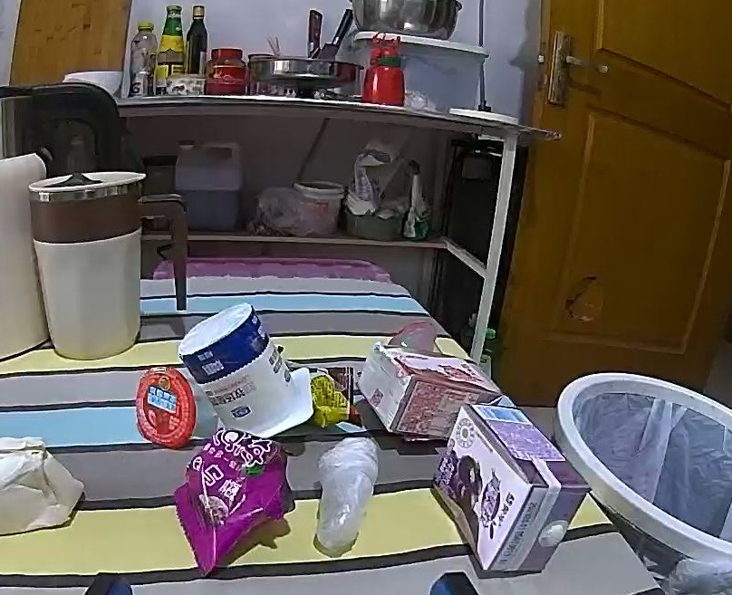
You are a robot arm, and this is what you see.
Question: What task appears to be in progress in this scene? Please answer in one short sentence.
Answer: The task appears to be clearing discarded packaging from the table, probably into a bin.

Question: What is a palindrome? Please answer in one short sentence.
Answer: A palindrome is a word or phrase that reads the same forwards and backwards.

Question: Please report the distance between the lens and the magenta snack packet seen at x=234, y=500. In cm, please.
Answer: 22.0

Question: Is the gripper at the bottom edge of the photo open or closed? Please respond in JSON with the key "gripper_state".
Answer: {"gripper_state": "open"}

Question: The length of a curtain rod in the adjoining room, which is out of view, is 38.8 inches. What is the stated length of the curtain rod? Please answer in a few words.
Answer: 38.8 inches.

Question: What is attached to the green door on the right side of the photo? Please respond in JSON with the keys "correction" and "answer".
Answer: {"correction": "The door is brown, not green.", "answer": "A metal handle is attached to it."}

